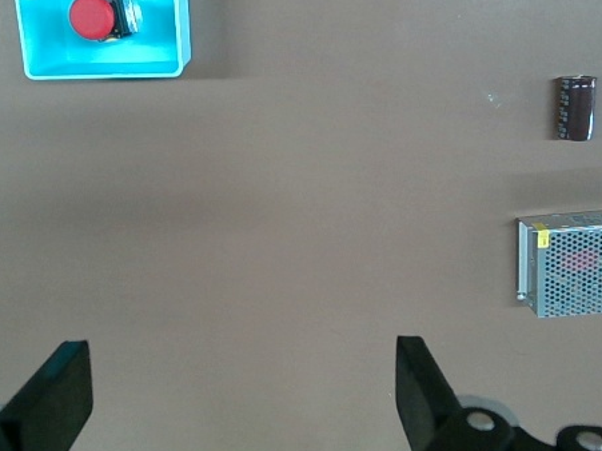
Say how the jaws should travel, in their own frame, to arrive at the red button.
149 millimeters to the left; 155 millimeters up; 289 millimeters forward.
